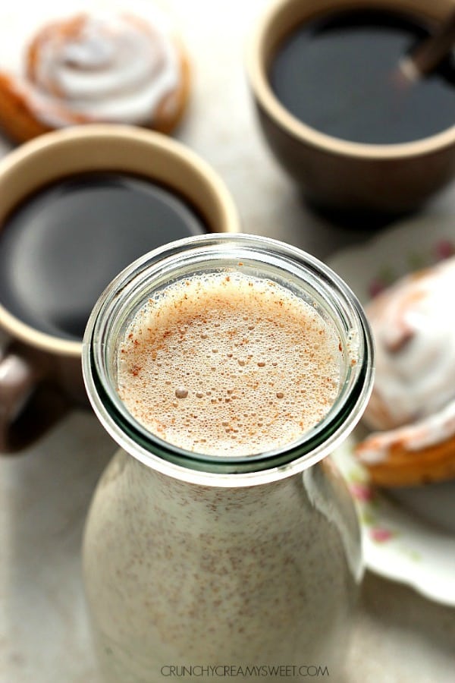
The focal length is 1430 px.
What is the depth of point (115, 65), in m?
0.65
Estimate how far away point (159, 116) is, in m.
0.65
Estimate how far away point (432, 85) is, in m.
0.62
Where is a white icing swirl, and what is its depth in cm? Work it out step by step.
Position in the image: (105, 70)
Opposite edges: (33, 84), (177, 58)
Apparent size = √((177 − 33)² + (84 − 58)²) = 146 px
True size ≈ 6.7 cm
Distance = focal length × true size / apparent size = 1430 × 6.7 / 146 = 65.6 cm
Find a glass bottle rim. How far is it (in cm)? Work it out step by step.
Position in the image: (225, 258)
Opposite edges: (84, 347), (373, 367)
Apparent size = √((373 − 84)² + (367 − 347)²) = 290 px
True size ≈ 7.2 cm
Distance = focal length × true size / apparent size = 1430 × 7.2 / 290 = 35.5 cm
